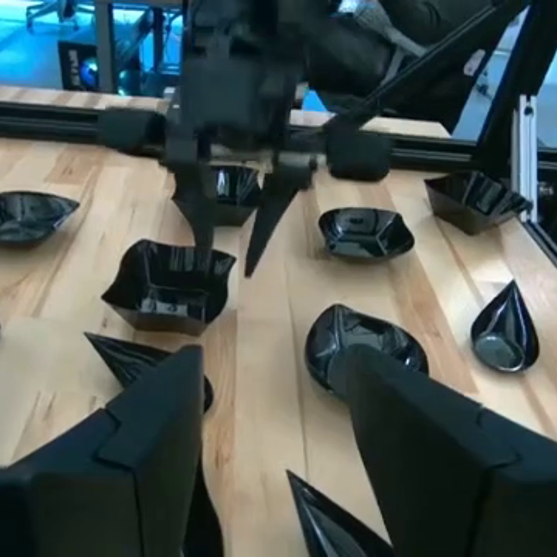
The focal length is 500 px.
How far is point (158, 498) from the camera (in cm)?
6.8
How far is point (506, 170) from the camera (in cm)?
61.7
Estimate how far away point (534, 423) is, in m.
0.342
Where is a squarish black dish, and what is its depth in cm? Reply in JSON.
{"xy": [169, 291], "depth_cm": 40.4}
